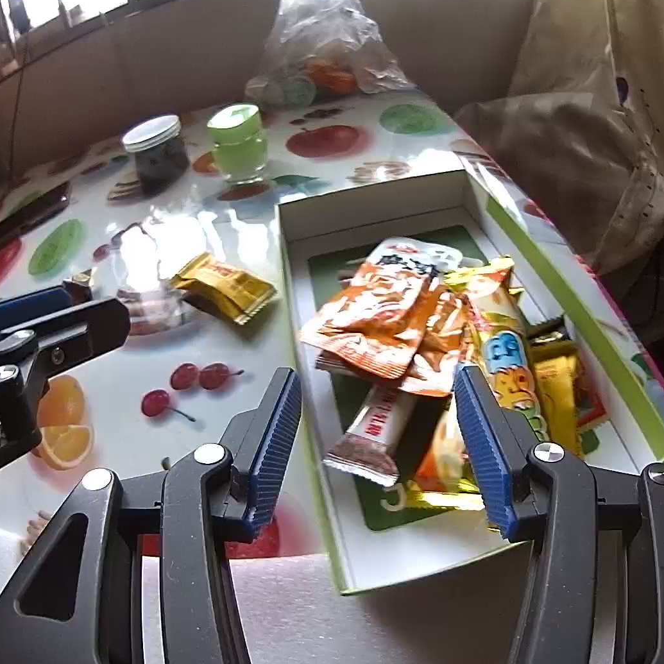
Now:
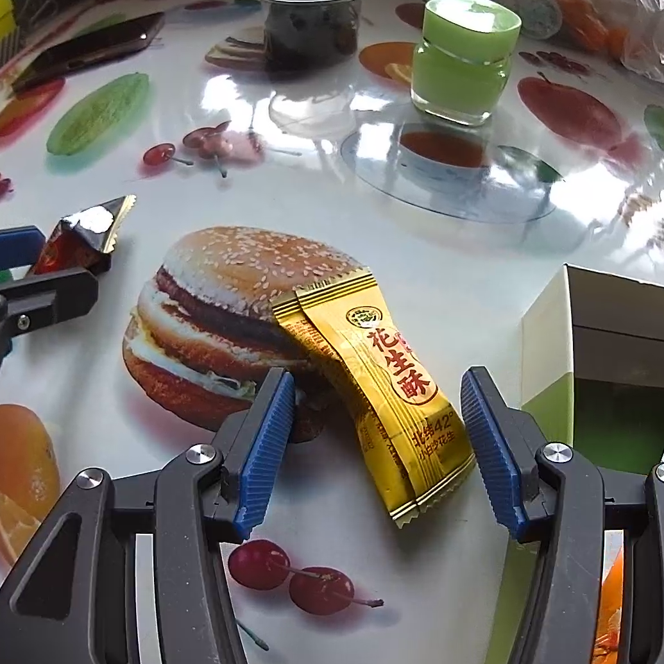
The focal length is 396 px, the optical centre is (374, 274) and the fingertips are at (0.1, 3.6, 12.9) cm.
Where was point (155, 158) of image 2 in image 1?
[100, 253]
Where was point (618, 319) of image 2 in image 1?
[335, 222]
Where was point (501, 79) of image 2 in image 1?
[259, 143]
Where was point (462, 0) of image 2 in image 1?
[227, 112]
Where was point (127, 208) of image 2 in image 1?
[95, 272]
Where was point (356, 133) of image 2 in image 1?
[198, 205]
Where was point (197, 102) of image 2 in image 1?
[112, 223]
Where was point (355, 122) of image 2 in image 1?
[198, 202]
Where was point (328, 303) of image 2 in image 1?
[193, 267]
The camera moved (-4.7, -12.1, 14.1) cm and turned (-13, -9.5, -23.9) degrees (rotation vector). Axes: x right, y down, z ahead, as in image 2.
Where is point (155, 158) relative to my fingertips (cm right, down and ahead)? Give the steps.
Same point in image 1: (100, 253)
Lens distortion: too large to triangulate
Depth by eye ≈ 18.0 cm
Right of the camera ≈ -11.6 cm
Down from the camera ≈ -6.1 cm
Offset = (right, down, depth) - fingertips = (-11.6, -6.1, 18.0) - (0.1, 3.6, 12.9) = (-11.7, -9.7, 5.1) cm
Between the fingers? no
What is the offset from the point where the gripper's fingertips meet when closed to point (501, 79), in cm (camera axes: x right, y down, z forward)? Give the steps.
Same point in image 1: (259, 143)
Lens distortion: too large to triangulate
Depth by eye ≈ 18.7 cm
Right of the camera ≈ 6.8 cm
Down from the camera ≈ -10.5 cm
Offset = (right, down, depth) - fingertips = (6.8, -10.5, 18.7) - (0.1, 3.6, 12.9) = (6.7, -14.1, 5.8) cm
Between the fingers? no
